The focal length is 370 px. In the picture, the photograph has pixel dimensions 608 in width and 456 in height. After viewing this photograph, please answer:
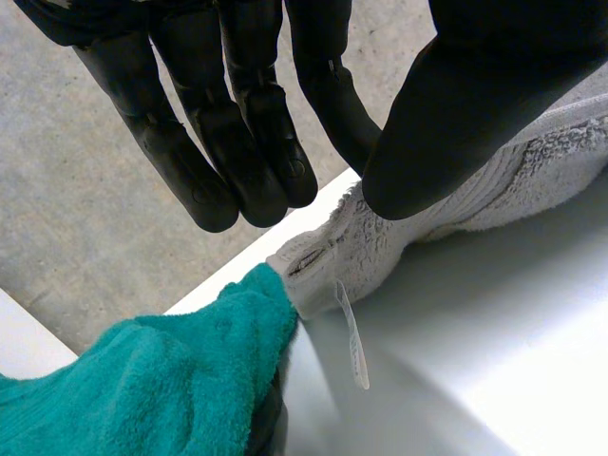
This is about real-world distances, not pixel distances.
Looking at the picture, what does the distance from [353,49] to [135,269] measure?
513mm

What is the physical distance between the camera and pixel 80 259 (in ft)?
1.821

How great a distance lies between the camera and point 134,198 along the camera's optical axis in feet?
1.841

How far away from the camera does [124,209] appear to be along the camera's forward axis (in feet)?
1.839

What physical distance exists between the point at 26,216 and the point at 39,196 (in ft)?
0.111

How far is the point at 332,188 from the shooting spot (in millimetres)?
613

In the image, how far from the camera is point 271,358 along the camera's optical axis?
0.835ft

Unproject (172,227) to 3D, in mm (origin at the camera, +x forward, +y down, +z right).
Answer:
(591, -6, -210)

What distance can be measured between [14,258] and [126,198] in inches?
6.82

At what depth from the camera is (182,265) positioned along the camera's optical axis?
610mm

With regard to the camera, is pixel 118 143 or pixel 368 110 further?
pixel 368 110

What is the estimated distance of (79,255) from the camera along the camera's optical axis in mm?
553

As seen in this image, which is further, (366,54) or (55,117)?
(366,54)

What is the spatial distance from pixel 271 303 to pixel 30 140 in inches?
16.81

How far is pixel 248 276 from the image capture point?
0.438m

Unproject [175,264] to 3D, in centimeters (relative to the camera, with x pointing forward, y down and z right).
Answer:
(60.6, 5.4, -21.1)
